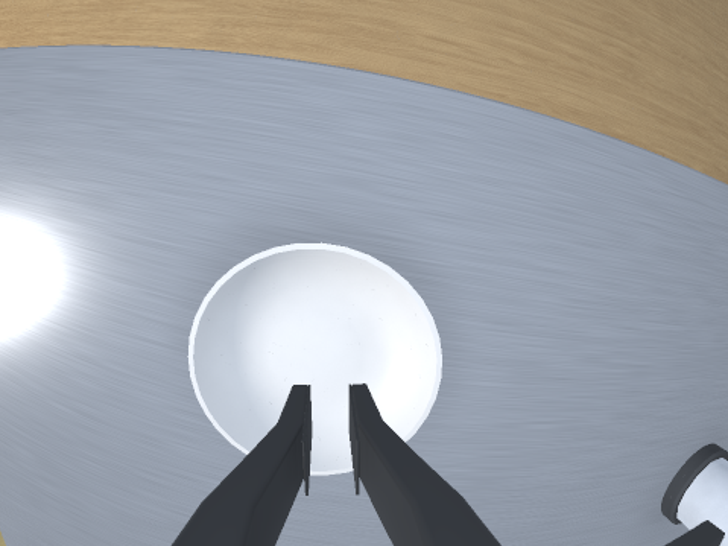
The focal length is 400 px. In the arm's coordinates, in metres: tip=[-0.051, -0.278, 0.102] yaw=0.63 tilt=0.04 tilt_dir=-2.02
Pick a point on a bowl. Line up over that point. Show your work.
Bowl: pixel (313, 341)
Going straight down, the gripper lands at: (334, 322)
Offset right in the picture ≈ -0.012 m
Offset up in the picture ≈ -0.011 m
Picture right, in the arm's axes = (cos(yaw), sin(yaw)) = (cos(0.63), sin(0.63)) = (0.808, 0.589)
Picture up, in the arm's axes = (-sin(yaw), cos(yaw)) = (-0.589, 0.808)
Move = offset right · picture right + offset up · picture up = -0.012 · (0.808, 0.589) + (-0.011) · (-0.589, 0.808) = (-0.003, -0.016) m
New position = tip + move = (-0.051, -0.278) + (-0.003, -0.016) = (-0.054, -0.294) m
Distance to move = √((-0.003)² + (-0.016)²) = 0.016 m
Already lined up (within 0.02 m)? 0.016 < 0.02, so yes
